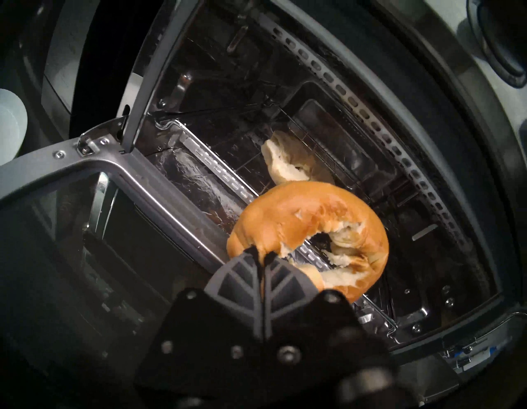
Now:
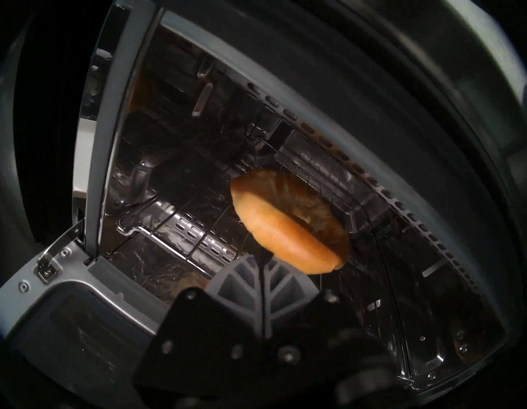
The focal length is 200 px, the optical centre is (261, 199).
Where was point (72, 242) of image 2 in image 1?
[111, 135]
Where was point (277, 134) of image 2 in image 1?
[292, 103]
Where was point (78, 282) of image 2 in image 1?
[112, 163]
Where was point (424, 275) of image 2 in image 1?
[413, 238]
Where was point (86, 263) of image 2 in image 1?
[121, 153]
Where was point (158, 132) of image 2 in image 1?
[202, 52]
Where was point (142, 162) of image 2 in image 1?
[185, 75]
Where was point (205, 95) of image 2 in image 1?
[240, 35]
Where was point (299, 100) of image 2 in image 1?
[305, 15]
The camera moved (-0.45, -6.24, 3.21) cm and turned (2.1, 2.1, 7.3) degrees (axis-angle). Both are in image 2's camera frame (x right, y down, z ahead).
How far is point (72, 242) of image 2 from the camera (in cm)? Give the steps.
In image 1: (111, 135)
Lens distortion: too large to triangulate
Depth ≈ 12.3 cm
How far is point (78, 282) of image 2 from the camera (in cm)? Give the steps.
In image 1: (112, 163)
Lens distortion: too large to triangulate
Depth ≈ 11.0 cm
